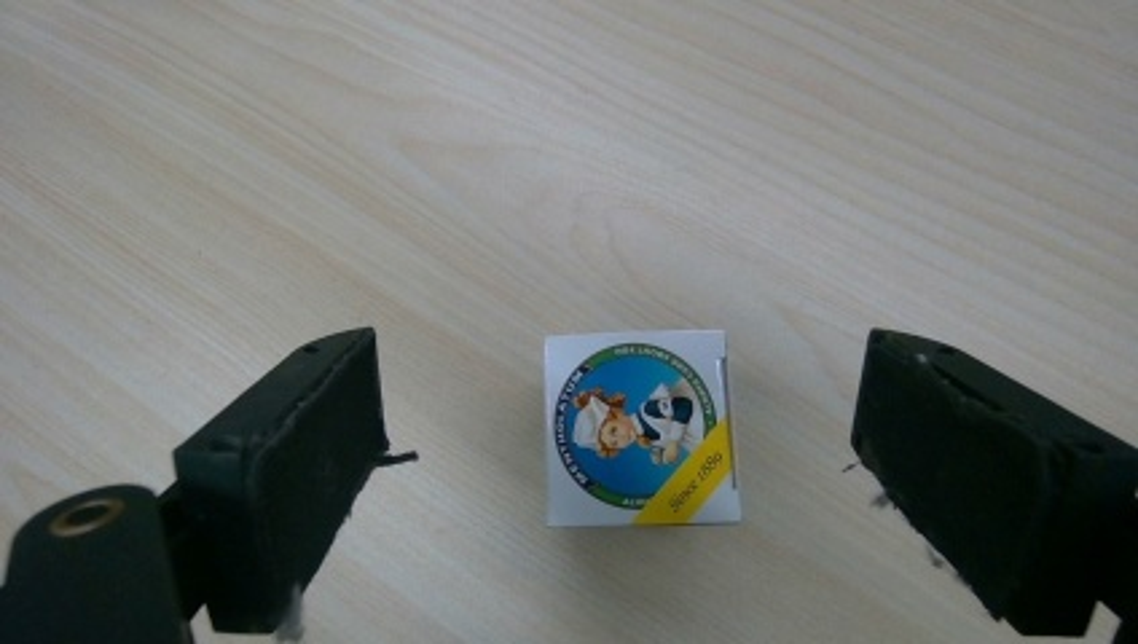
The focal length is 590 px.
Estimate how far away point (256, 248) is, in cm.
22.2
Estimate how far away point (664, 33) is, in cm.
23.7
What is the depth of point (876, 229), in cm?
21.3
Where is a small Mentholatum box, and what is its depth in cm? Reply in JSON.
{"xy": [637, 427], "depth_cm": 13.4}
